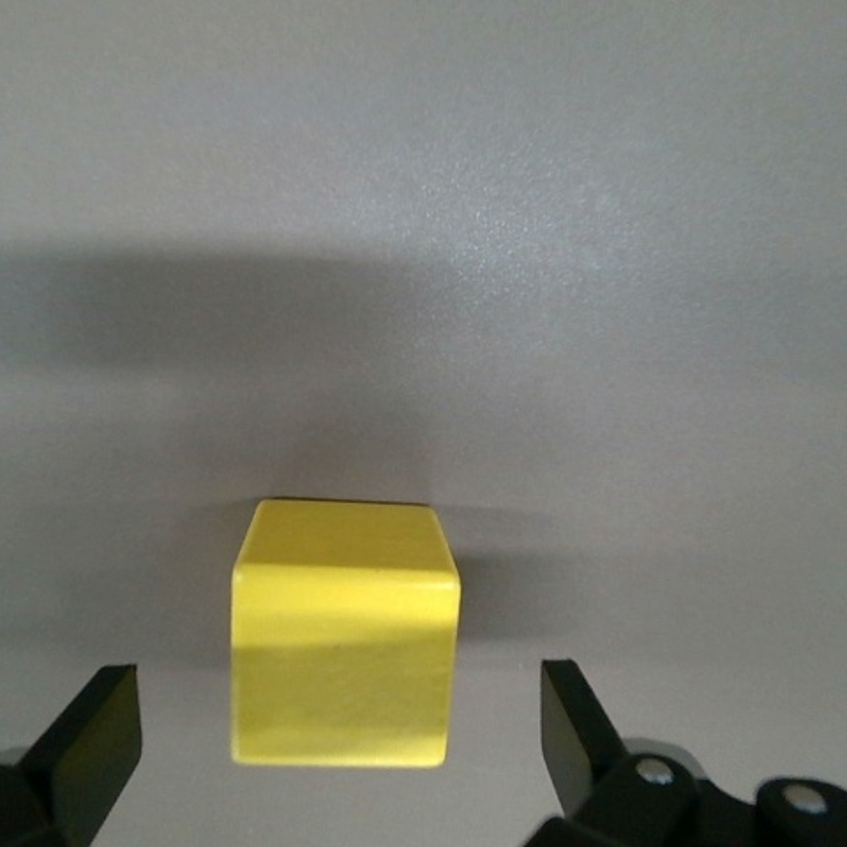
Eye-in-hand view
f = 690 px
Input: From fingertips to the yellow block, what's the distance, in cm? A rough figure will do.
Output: 3 cm
